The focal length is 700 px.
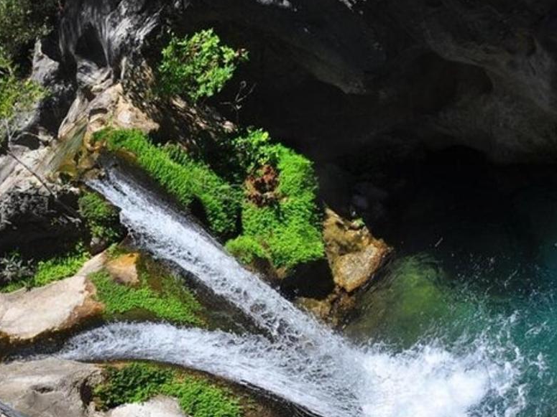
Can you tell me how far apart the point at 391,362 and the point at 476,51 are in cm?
424

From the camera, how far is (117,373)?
8.41 m

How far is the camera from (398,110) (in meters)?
11.5

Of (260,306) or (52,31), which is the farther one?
(52,31)

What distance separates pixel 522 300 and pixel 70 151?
24.4ft

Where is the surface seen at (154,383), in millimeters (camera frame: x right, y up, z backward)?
(-1498, -2113, -8454)

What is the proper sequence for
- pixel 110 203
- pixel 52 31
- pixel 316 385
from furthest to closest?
pixel 52 31, pixel 110 203, pixel 316 385

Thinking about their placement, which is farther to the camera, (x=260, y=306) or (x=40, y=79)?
(x=40, y=79)

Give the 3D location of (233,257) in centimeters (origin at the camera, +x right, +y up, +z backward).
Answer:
(-68, -75, -1082)

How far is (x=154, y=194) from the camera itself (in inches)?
437

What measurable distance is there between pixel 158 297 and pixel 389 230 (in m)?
4.02

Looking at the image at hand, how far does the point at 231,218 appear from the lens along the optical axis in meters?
11.4

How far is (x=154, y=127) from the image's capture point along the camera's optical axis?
11.6m

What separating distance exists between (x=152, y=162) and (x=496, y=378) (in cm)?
604

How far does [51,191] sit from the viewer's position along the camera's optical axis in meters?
10.7

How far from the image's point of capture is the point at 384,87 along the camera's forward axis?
10.9m

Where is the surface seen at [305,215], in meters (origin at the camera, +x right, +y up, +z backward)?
(0.42, -0.12, -11.20)

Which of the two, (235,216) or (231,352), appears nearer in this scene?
(231,352)

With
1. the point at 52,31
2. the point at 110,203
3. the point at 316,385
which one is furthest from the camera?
the point at 52,31

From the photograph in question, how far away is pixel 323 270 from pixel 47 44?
25.4 ft

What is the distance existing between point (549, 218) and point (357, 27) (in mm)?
3932

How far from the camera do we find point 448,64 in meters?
10.8

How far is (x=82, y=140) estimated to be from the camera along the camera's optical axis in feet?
38.0
